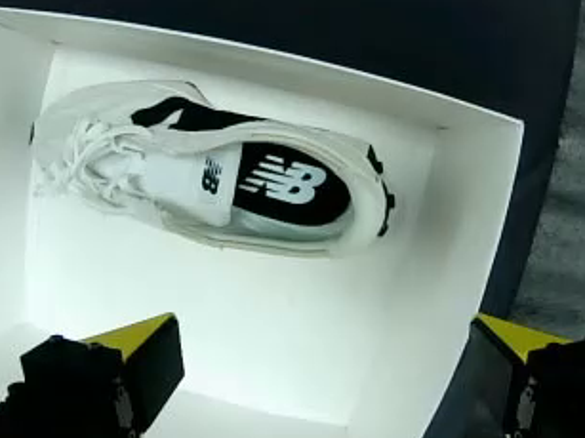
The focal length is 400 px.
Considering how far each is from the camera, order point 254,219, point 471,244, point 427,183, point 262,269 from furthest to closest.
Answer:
point 262,269 > point 427,183 > point 254,219 > point 471,244

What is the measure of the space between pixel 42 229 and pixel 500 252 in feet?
1.429

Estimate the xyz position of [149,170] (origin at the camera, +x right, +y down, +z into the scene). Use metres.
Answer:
(-0.094, -0.030, 0.252)

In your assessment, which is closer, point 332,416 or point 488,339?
point 488,339

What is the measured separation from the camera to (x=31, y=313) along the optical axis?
1.225ft

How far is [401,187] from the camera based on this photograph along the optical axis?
316mm

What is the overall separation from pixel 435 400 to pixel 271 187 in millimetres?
178

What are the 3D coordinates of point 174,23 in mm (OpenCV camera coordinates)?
(-105, -165, 308)

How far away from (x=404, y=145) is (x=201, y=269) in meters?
0.200

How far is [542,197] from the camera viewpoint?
1.015ft

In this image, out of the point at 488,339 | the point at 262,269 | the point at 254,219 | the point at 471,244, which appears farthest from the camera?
the point at 262,269

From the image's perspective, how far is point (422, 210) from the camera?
0.316m

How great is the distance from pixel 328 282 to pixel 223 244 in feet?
0.375

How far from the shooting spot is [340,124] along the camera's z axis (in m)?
0.311

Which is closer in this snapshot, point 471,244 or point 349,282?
point 471,244

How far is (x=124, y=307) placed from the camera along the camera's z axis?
357 millimetres

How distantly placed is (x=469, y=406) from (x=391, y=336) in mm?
142

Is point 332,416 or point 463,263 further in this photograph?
point 332,416

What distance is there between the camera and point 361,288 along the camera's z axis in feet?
1.098

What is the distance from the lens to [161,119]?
25.9cm

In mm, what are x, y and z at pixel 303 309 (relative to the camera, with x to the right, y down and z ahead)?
(9, 78, 342)

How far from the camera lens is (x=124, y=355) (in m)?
0.081

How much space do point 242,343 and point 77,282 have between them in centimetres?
17.5
